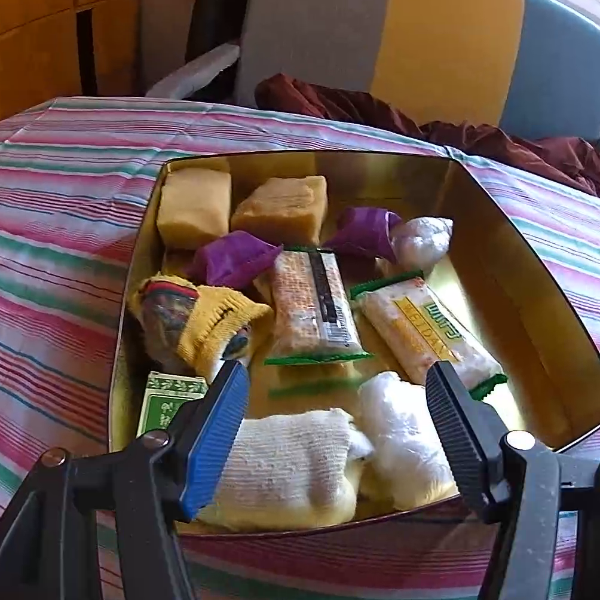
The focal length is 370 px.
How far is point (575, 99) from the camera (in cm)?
84.8
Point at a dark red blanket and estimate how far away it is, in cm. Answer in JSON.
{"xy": [571, 162], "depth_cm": 60.1}
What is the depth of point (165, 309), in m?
0.168
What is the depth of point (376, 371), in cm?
22.3
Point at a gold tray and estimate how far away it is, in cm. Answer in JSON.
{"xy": [561, 392], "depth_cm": 21.6}
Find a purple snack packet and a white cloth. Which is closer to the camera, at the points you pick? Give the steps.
Purple snack packet: pixel (229, 262), depth ≈ 22.1 cm
White cloth: pixel (409, 459), depth ≈ 14.0 cm
Depths: 14.0 < 22.1
Closer to the camera: white cloth
